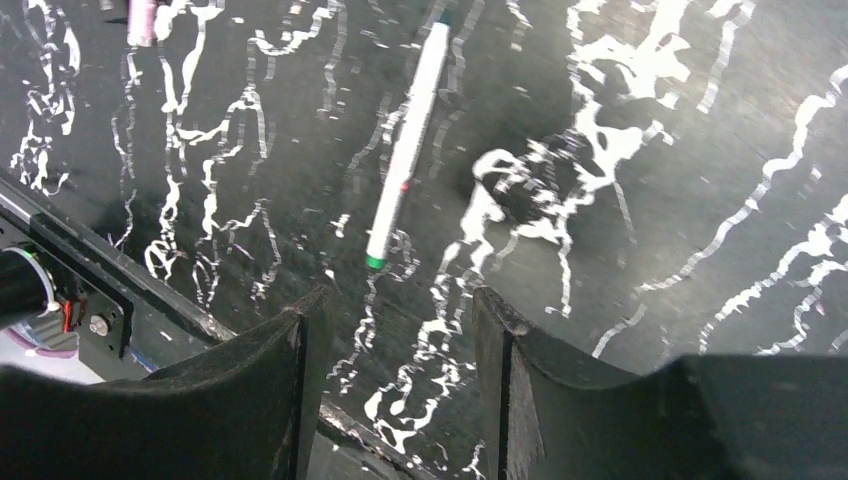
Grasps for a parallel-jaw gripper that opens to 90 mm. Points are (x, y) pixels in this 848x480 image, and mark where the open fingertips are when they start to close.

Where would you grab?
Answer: [[379, 150], [434, 172]]

